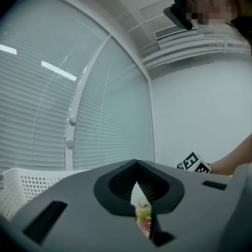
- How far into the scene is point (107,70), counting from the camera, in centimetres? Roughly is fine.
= 56
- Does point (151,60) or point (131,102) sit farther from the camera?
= point (151,60)
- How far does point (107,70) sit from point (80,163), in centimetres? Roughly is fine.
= 71
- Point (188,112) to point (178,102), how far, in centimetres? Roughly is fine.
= 26
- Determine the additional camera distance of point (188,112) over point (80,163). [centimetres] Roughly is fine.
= 63
